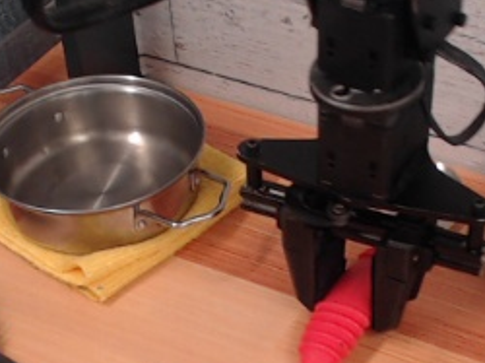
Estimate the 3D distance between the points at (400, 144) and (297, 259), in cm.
6.9
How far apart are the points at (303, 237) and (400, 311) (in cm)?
4.8
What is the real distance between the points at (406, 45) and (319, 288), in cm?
12.0
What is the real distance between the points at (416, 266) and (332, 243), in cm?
4.8
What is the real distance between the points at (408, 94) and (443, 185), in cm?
4.8
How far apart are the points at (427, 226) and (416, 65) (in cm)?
6.8
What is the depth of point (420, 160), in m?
0.45
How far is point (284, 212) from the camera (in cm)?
45.4
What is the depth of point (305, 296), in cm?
48.2
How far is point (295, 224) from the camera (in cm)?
45.4
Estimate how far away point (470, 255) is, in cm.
44.2
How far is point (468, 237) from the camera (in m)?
0.44
